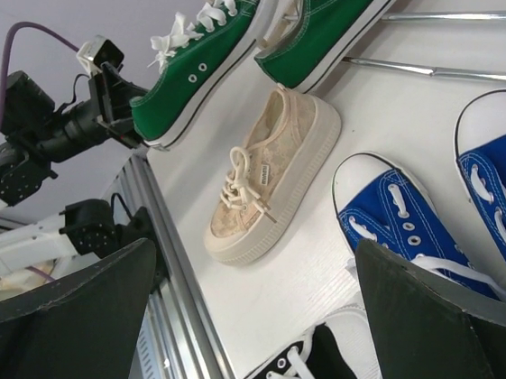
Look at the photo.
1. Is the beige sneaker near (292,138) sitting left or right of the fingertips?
Right.
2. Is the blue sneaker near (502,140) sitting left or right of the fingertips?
Right.
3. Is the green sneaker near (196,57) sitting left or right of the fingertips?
Left.
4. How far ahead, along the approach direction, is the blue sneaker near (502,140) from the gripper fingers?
12.8 centimeters.
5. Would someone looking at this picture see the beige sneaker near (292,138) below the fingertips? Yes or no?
No.
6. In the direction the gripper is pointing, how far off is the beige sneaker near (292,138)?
23.9 centimeters.
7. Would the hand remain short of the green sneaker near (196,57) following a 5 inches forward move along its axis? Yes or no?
Yes.
